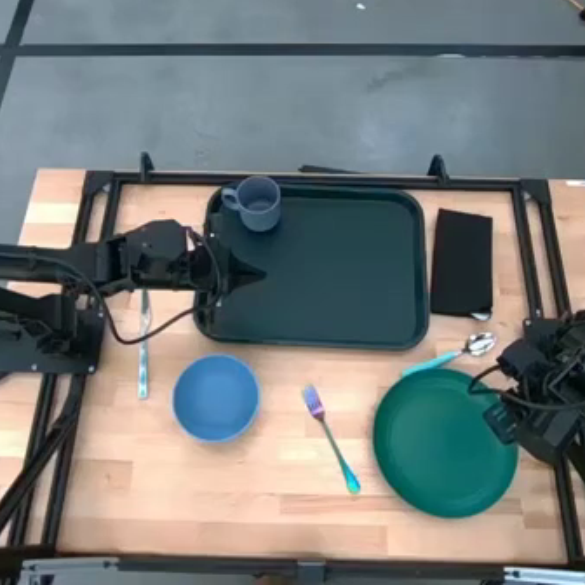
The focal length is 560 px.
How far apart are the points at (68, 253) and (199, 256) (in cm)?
17.8
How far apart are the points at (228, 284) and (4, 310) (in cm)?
33.8
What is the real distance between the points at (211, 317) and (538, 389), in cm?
47.7
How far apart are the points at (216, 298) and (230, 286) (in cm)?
3.3
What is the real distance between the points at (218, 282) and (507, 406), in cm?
46.1
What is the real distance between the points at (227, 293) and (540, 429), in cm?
47.2
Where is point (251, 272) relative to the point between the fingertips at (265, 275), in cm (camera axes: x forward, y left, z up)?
-1.5, 2.1, 0.6
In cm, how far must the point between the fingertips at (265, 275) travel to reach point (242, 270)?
4.1
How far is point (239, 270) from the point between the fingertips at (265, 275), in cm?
4.5
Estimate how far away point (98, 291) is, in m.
0.78
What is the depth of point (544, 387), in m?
0.76
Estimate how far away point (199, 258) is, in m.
0.81
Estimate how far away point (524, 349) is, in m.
0.81
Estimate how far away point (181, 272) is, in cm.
82.0
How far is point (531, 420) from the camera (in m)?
0.70
